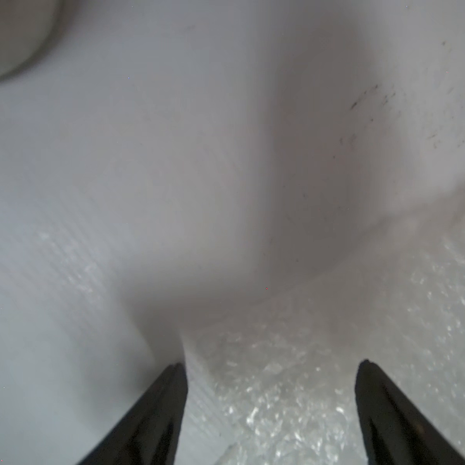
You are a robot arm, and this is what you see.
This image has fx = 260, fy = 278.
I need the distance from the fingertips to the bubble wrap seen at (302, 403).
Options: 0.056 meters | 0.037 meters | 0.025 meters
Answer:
0.037 meters
